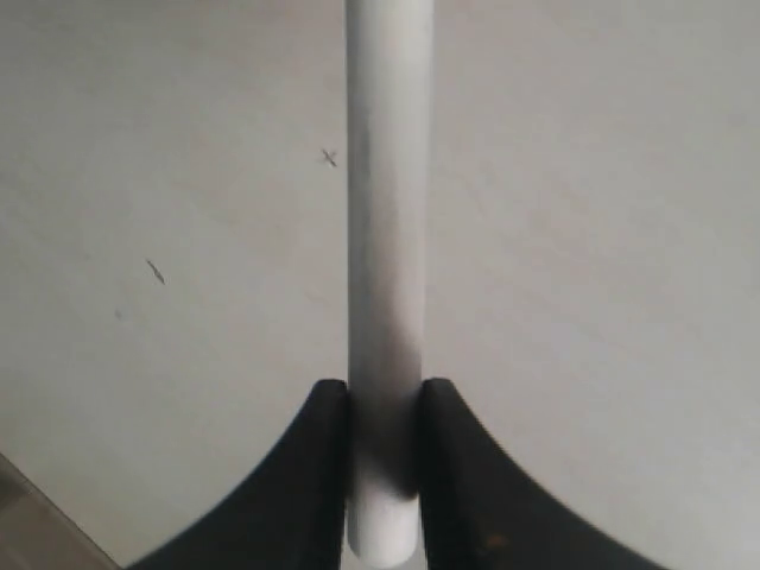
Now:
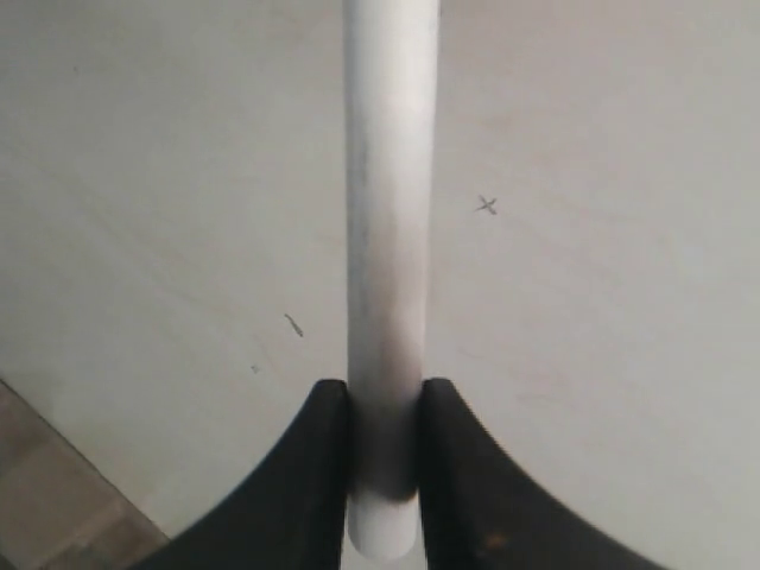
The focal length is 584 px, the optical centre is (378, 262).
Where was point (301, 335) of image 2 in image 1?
[162, 281]
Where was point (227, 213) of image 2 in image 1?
[93, 163]
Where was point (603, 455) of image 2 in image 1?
hidden
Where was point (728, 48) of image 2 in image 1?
[521, 20]
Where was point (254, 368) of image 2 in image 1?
[119, 315]
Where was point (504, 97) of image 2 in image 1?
[341, 59]
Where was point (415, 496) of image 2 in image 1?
moved
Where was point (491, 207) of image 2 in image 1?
[332, 159]
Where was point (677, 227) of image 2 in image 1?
[485, 178]
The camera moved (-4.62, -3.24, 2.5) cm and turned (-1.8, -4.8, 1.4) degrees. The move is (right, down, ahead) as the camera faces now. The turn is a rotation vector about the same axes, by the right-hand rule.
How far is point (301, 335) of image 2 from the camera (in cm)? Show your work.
In image 1: (162, 281)
Lens distortion: small
Corrected for the turn = (162, 281) rotated by (1.8, 4.8, -1.4) degrees = (216, 267)
Disparity in x = 216 - 301 = -85 px
Pixels from centre = 216 - 378 = -162 px
Depth = (focal length · move right - pixels from centre · move ahead) / disparity = (584 · (-4.62) - (-162) · 2.5) / (-85) = (-2698.08 - (-405)) / (-85) = -2293.08 / (-85) = 27.0 cm
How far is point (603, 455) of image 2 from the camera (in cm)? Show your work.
In image 1: hidden, so can't triangulate
Estimated depth ≈ 24.9 cm
